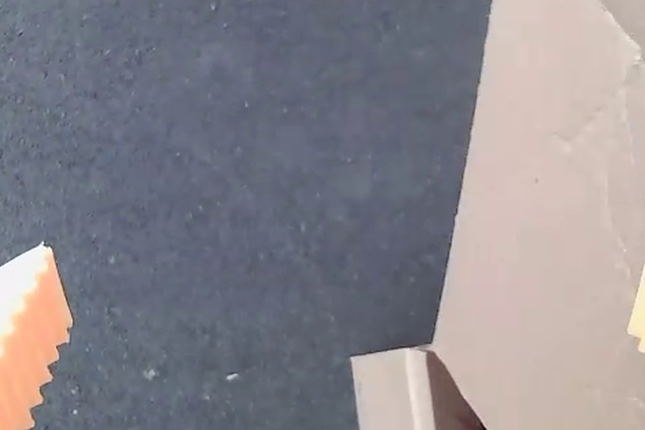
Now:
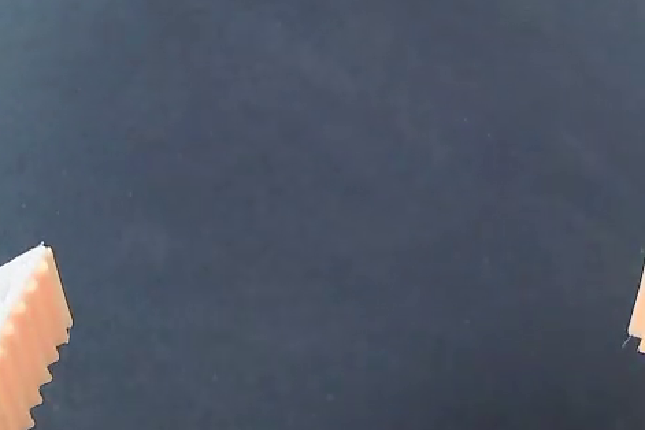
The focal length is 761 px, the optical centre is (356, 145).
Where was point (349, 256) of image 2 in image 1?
[439, 89]
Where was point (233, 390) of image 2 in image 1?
[299, 241]
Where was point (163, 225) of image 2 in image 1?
[227, 39]
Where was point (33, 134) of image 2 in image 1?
out of view
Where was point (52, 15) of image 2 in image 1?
out of view
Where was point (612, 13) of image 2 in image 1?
out of view
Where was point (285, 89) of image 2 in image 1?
out of view
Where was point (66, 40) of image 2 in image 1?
out of view
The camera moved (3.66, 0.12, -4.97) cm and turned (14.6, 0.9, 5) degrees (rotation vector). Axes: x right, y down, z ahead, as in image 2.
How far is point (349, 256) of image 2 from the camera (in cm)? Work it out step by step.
In image 1: (439, 89)
Lens distortion: small
Without the rotation = (439, 89) rotated by (-14.6, -0.9, -5) degrees = (431, 278)
Disparity in x = 431 - 349 = 82 px
Pixels from centre = 431 - 356 = 75 px
Depth = (focal length × move right - pixels from centre × move ahead) / disparity = (761 × 3.66 - 75 × (-4.97)) / 82 = (2785.26 - (-372.75)) / 82 = 3158.01 / 82 = 38.5 cm
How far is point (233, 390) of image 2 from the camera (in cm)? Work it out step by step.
In image 1: (299, 241)
Lens distortion: too large to triangulate
Depth ≈ 32.9 cm
